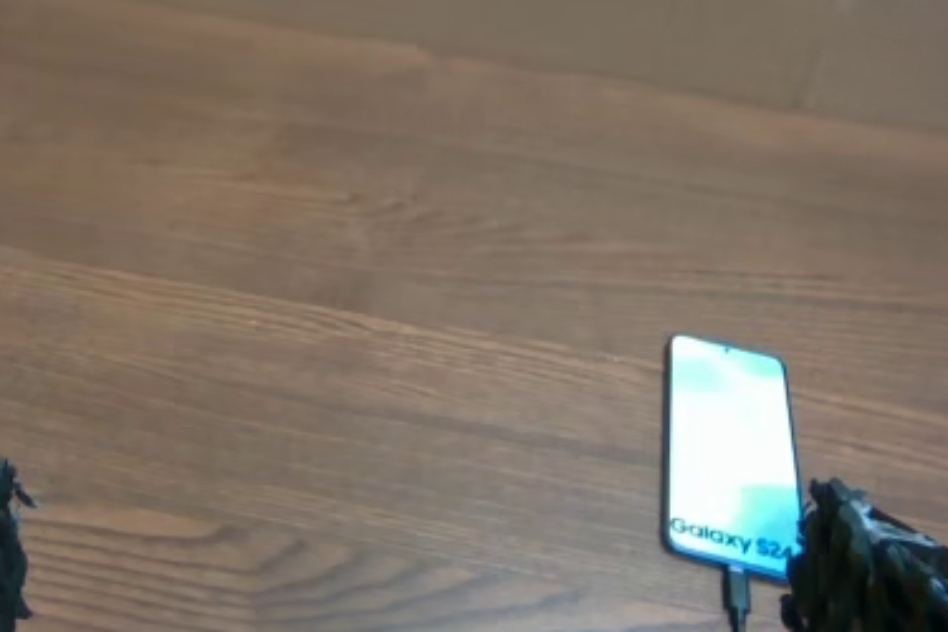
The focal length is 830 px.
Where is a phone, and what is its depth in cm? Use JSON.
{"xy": [729, 408], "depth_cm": 50.0}
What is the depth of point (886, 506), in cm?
46.7
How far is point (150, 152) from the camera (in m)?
0.643
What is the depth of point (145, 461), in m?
0.439
